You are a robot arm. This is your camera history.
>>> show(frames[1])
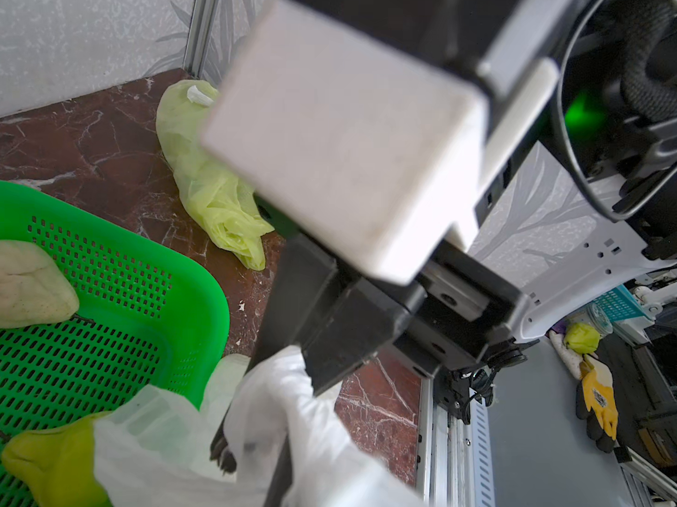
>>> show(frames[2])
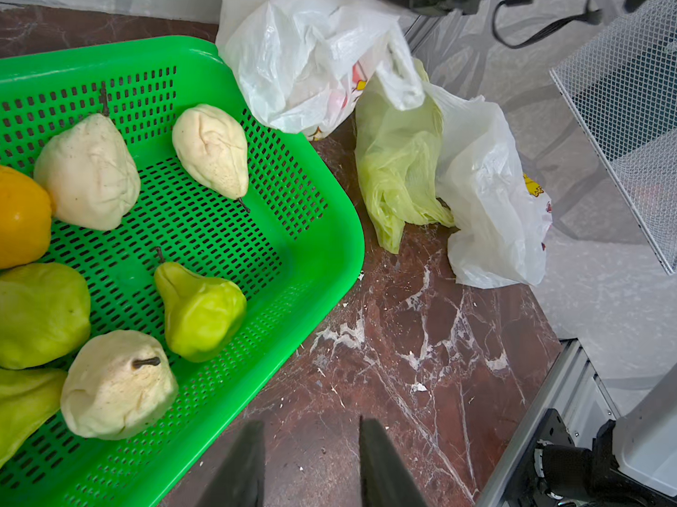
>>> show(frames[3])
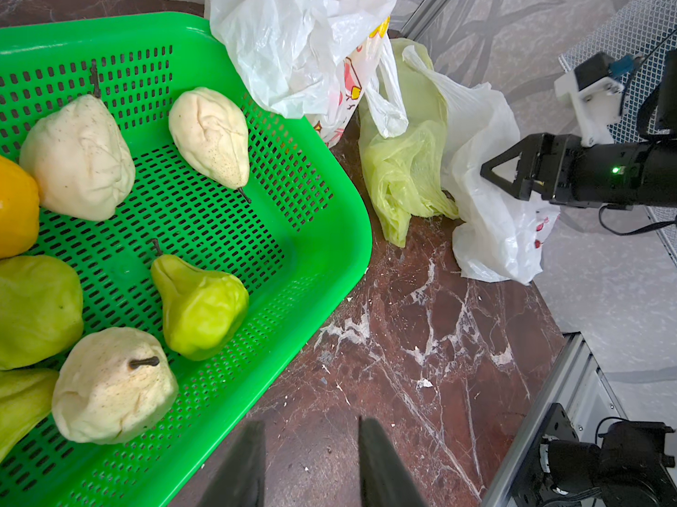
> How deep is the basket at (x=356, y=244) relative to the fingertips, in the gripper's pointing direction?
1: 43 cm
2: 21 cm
2
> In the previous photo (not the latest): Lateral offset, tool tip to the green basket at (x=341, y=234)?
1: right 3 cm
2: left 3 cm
1
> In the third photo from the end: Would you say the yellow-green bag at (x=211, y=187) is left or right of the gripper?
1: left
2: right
1
